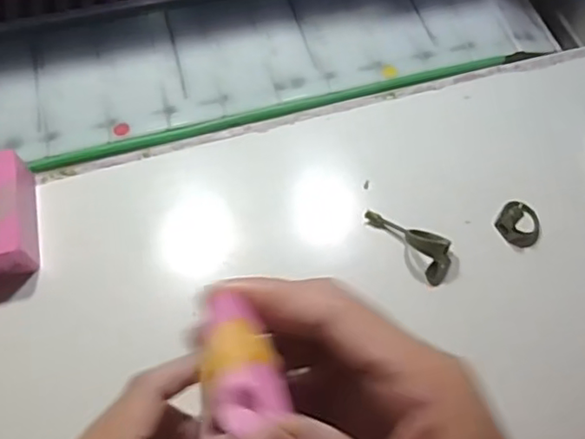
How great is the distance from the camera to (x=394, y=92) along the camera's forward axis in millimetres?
433

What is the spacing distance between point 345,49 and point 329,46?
0.013m

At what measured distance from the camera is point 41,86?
43.1cm

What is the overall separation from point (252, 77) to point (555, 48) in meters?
0.245

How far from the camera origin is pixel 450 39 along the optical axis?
0.439 m

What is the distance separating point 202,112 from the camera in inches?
16.51

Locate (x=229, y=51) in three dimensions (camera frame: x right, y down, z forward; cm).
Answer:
(-4.5, -12.8, 44.1)

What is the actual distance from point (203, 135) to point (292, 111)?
63mm

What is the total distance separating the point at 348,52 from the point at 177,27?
13.3 cm

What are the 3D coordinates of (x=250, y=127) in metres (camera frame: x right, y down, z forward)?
(-0.027, -0.068, 0.423)

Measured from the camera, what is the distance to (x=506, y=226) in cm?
37.0

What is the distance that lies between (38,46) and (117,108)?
9.2 cm

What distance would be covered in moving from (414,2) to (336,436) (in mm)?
378

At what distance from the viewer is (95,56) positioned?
445 millimetres

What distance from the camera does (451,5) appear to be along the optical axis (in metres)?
0.454

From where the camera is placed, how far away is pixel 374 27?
17.57 inches

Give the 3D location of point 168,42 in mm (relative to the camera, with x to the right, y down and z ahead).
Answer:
(-90, -136, 447)

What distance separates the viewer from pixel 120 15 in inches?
18.48
